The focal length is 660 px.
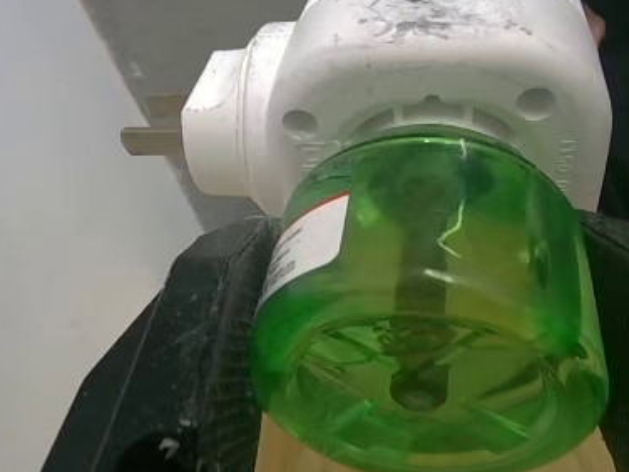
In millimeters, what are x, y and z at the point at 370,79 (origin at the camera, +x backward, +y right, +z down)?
(-88, 8, -21)

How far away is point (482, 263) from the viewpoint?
6.8 centimetres

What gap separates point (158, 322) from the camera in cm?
7.2

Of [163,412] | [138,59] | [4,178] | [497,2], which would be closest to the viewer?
[163,412]

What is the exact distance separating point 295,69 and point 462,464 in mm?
57

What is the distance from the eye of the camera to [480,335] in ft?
0.220

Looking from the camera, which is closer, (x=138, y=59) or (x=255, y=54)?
(x=255, y=54)

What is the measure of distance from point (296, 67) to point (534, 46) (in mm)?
32

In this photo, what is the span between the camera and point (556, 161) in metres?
0.094

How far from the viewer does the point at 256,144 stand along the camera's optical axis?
0.104m

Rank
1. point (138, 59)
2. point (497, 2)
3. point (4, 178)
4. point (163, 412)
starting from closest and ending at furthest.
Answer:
point (163, 412) < point (497, 2) < point (4, 178) < point (138, 59)

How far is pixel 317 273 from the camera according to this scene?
0.072 m

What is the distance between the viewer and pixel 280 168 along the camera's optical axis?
0.334 ft

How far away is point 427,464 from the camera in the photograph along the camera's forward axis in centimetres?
8.6

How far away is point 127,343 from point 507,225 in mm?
42

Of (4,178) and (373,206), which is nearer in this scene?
(373,206)

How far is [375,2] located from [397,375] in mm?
50

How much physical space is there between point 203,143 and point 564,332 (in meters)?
0.064

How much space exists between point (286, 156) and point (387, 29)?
2.5 centimetres

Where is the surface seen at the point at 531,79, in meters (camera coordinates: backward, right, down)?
(-0.085, 0.029, -0.021)

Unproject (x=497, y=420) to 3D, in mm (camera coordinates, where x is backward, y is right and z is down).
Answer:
(-79, 22, 22)

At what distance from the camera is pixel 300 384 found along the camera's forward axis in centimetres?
7.8

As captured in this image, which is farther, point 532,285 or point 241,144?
point 241,144
